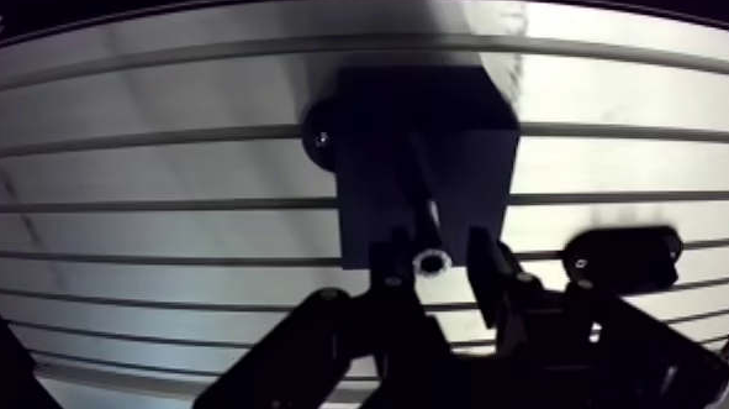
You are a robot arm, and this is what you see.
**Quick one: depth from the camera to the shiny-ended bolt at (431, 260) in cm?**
The shiny-ended bolt at (431, 260) sits about 17.9 cm away.

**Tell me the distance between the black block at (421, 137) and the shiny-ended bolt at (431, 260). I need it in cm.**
Best guess: 4.8 cm.

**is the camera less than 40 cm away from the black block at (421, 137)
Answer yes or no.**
Yes.

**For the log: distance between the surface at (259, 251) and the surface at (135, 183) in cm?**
Just about 9.5 cm.

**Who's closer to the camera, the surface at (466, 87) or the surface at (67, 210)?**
the surface at (466, 87)

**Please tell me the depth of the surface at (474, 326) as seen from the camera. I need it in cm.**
Close to 36.4 cm.

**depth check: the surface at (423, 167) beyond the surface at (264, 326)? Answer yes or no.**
No.

